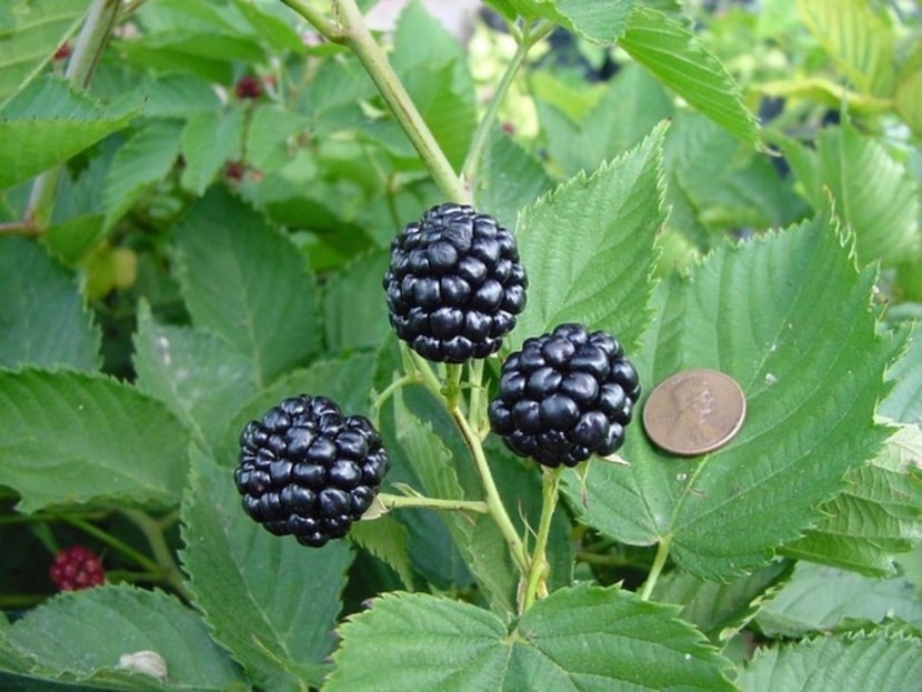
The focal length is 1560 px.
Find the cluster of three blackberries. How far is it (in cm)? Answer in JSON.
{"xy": [449, 327], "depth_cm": 26.0}
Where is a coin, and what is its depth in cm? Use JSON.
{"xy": [694, 412], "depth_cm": 29.2}
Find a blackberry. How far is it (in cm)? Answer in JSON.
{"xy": [454, 284], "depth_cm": 26.0}
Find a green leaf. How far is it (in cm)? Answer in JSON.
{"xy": [779, 389], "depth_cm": 29.3}
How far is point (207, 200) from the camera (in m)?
0.409
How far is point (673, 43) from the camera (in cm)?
29.8
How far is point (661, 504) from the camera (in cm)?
29.3
